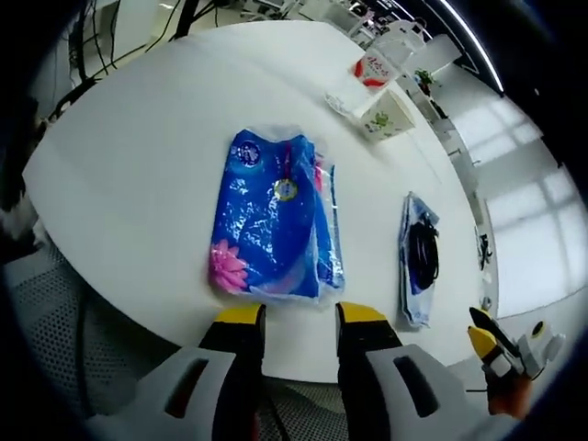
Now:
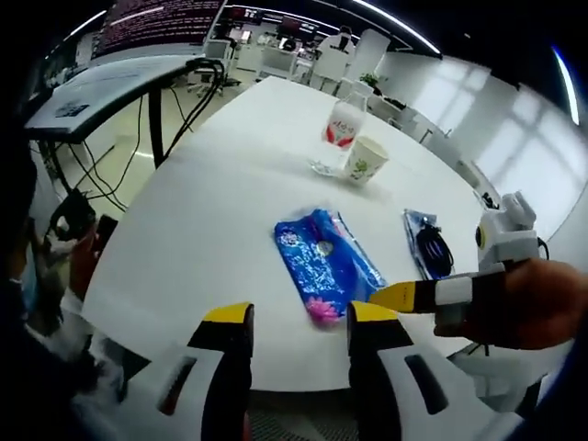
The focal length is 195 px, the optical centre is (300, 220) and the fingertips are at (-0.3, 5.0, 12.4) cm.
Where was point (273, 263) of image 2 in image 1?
[210, 175]
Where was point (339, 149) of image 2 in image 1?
[364, 89]
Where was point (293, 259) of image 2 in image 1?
[235, 181]
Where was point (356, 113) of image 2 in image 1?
[396, 60]
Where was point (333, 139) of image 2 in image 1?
[361, 74]
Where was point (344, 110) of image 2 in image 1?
[383, 51]
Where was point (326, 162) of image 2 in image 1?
[342, 97]
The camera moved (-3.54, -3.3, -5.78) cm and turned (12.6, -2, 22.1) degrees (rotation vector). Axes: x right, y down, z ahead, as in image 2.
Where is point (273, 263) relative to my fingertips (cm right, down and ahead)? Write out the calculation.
Same point in image 1: (210, 175)
Lens distortion: too large to triangulate
Depth by eye ≈ 20.7 cm
Right of the camera ≈ -3.0 cm
Down from the camera ≈ 4.7 cm
Offset = (right, down, depth) − fingertips = (-3.0, 4.7, 20.7) − (-0.3, 5.0, 12.4) = (-2.7, -0.3, 8.3) cm
Is that point where the fingertips would close? no
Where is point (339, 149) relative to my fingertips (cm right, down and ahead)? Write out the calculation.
Same point in image 1: (364, 89)
Lens distortion: too large to triangulate
Depth by eye ≈ 30.2 cm
Right of the camera ≈ 6.4 cm
Down from the camera ≈ -11.7 cm
Offset = (right, down, depth) − fingertips = (6.4, -11.7, 30.2) − (-0.3, 5.0, 12.4) = (6.7, -16.7, 17.8) cm
Is that point where the fingertips would close? no
